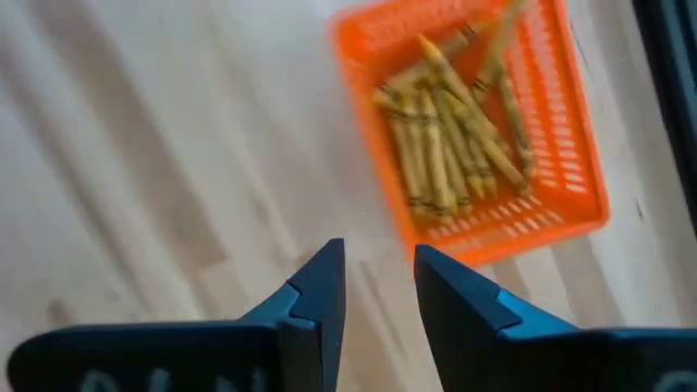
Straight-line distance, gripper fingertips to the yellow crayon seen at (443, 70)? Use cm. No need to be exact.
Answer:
14 centimetres
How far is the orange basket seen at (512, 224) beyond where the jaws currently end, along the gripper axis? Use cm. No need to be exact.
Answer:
10 centimetres
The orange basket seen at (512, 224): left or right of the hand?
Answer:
right
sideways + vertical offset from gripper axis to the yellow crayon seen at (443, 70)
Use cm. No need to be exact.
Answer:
right by 4 centimetres, up by 5 centimetres
